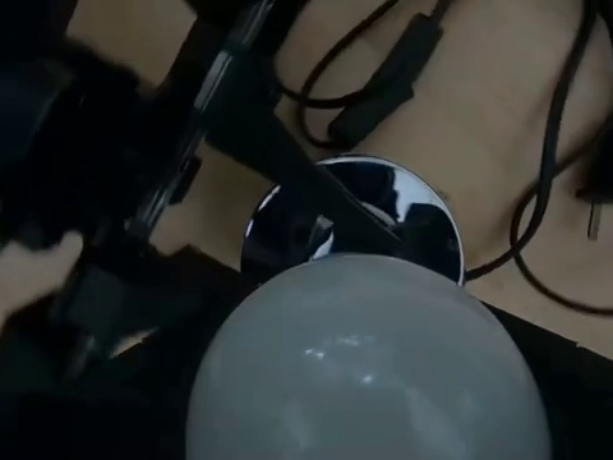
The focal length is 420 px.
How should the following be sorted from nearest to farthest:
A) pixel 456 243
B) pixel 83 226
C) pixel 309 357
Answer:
pixel 309 357
pixel 83 226
pixel 456 243

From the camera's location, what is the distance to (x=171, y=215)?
0.697 ft

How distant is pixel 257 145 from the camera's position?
5.27 inches

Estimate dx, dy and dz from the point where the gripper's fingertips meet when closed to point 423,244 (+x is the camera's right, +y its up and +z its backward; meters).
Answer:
(0.040, 0.013, -0.068)

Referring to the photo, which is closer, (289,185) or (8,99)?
(8,99)

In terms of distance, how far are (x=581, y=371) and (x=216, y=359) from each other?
5.7 cm

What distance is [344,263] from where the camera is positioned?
0.233ft

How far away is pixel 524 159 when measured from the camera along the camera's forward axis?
0.19 metres

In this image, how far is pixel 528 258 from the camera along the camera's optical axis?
191mm

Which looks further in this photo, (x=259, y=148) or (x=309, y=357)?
(x=259, y=148)

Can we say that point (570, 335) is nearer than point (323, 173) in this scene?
No

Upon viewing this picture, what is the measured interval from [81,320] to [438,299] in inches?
4.77

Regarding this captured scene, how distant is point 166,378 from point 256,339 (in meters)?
0.01

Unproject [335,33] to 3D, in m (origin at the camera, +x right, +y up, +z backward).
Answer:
(0.013, 0.090, -0.190)

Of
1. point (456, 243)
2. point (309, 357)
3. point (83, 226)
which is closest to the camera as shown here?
point (309, 357)

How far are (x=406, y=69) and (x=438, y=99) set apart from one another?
2.2cm

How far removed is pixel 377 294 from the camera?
0.07 metres

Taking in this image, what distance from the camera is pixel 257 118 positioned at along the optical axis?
132 mm

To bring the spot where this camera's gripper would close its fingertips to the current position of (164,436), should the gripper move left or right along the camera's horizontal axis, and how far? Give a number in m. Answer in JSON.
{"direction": "left", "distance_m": 0.032}

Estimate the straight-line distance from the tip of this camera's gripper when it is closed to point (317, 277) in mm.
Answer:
43

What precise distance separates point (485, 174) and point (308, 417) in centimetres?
16.3

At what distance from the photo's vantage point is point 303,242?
6.71 inches

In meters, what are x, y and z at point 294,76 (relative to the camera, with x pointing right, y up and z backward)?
(-0.006, 0.072, -0.195)

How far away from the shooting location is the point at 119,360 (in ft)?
0.22

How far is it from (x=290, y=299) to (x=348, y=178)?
11.8 centimetres

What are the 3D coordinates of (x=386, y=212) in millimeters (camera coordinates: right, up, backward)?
(34, 7, -178)

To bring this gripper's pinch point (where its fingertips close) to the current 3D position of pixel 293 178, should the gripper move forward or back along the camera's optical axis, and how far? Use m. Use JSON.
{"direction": "forward", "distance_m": 0.030}
